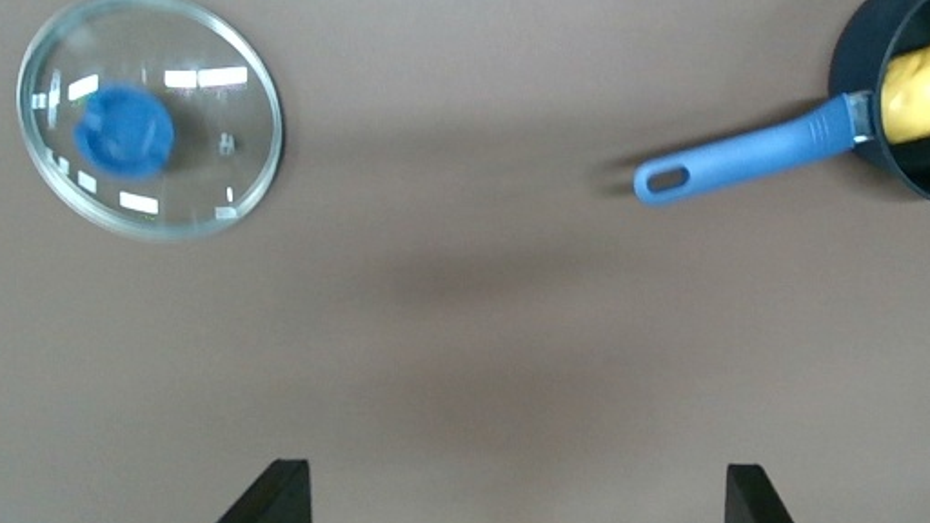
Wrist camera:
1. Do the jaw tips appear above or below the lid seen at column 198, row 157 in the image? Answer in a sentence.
In the image, the jaw tips are below the lid seen at column 198, row 157.
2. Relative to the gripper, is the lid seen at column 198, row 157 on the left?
yep
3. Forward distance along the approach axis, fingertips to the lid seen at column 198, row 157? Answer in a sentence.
Looking down the gripper's axis, the fingertips are behind the lid seen at column 198, row 157 by 13.7 inches.
